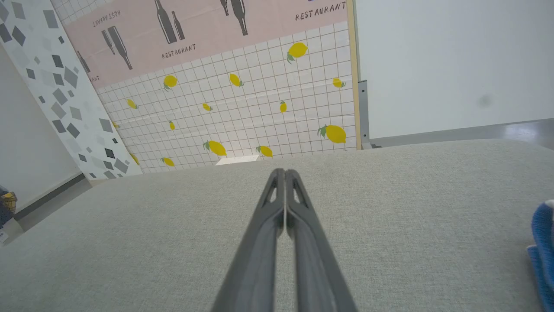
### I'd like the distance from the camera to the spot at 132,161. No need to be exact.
~1.28 m

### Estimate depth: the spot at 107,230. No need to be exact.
~0.36 m

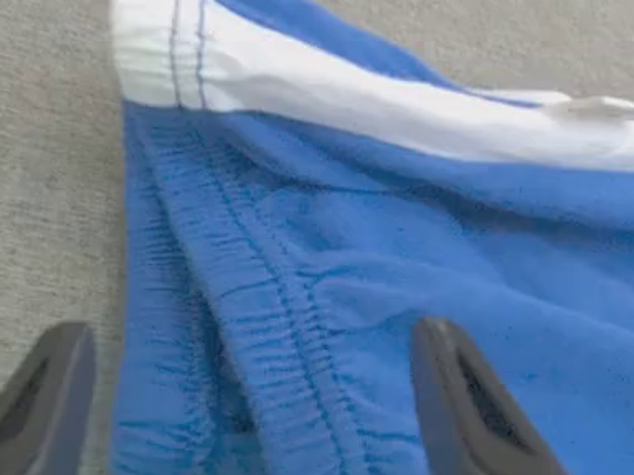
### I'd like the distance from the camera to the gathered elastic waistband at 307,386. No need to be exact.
~0.15 m

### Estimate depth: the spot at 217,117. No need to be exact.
~0.17 m

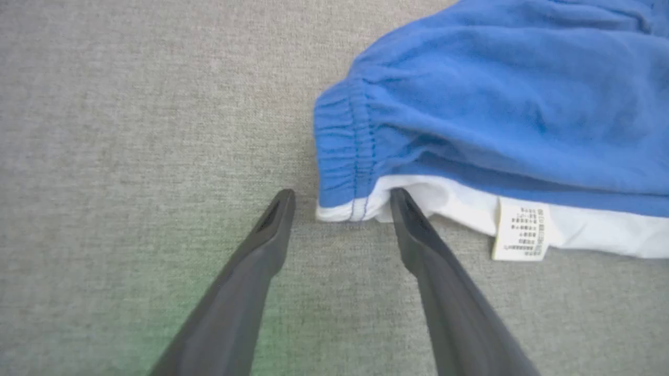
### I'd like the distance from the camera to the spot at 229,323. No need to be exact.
~0.06 m

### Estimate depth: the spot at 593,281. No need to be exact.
~0.11 m

